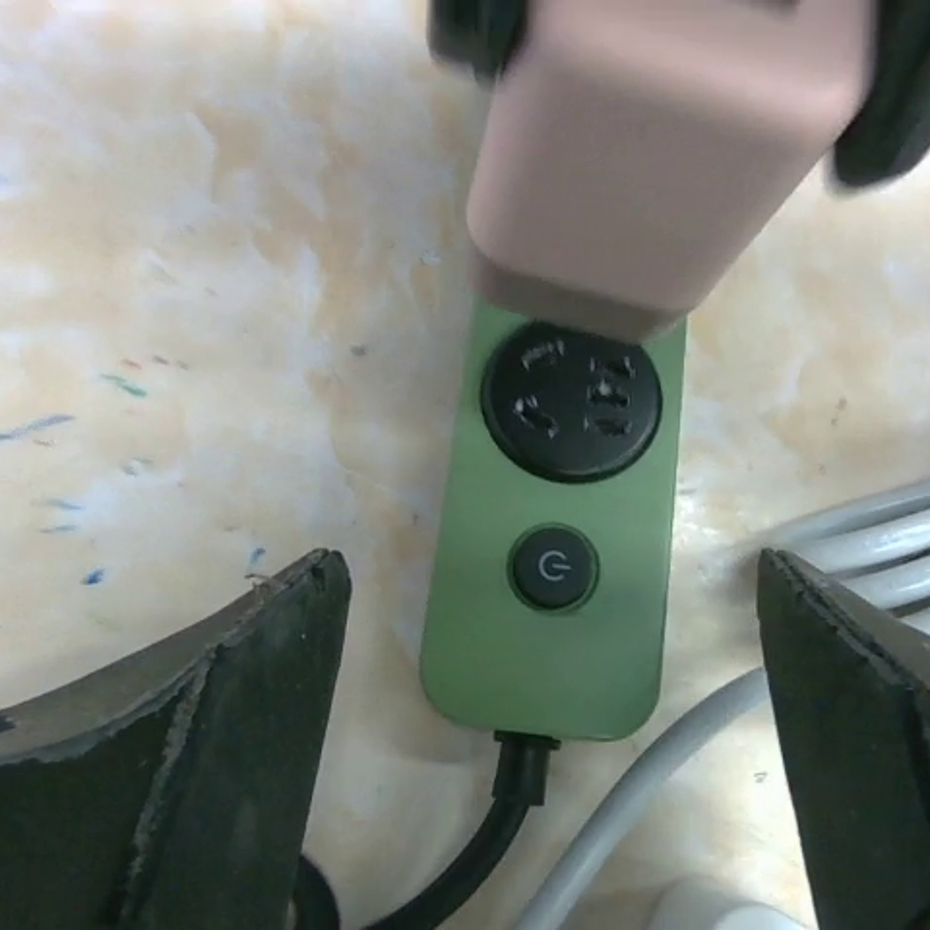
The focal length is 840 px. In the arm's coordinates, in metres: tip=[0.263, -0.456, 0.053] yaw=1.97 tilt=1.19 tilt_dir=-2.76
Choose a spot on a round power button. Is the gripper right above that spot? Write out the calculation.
Round power button: at (551, 560)
Spot straight below the gripper: (548, 582)
Offset right in the image: about 0.001 m
Offset up in the image: about 0.004 m
Image right, in the arm's axes = (cos(yaw), sin(yaw)) = (cos(1.97), sin(1.97)) = (-0.389, 0.921)
Image up, in the arm's axes = (-sin(yaw), cos(yaw)) = (-0.921, -0.389)
Move = offset right * image right + offset up * image up = 0.001 * (-0.389, 0.921) + 0.004 * (-0.921, -0.389) = (-0.004, -0.001) m
Goal = tip + move = (0.263, -0.456) + (-0.004, -0.001) = (0.259, -0.457) m
Distance to move = sqrt((-0.004)^2 + (-0.001)^2) = 0.004 m
Lined up (within 0.02 m)? 0.004 < 0.02, so yes
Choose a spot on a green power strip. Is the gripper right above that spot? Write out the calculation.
Green power strip: at (545, 619)
Spot straight below the gripper: (548, 582)
Offset right in the image: about 0.000 m
Offset up in the image: about -0.006 m
Image right, in the arm's axes = (cos(yaw), sin(yaw)) = (cos(1.97), sin(1.97)) = (-0.389, 0.921)
Image up, in the arm's axes = (-sin(yaw), cos(yaw)) = (-0.921, -0.389)
Move = offset right * image right + offset up * image up = 0.000 * (-0.389, 0.921) + (-0.006) * (-0.921, -0.389) = (0.006, 0.002) m
Goal = tip + move = (0.263, -0.456) + (0.006, 0.002) = (0.269, -0.454) m
Distance to move = sqrt(0.006^2 + 0.002^2) = 0.006 m
Lined up (within 0.02 m)? 0.006 < 0.02, so yes
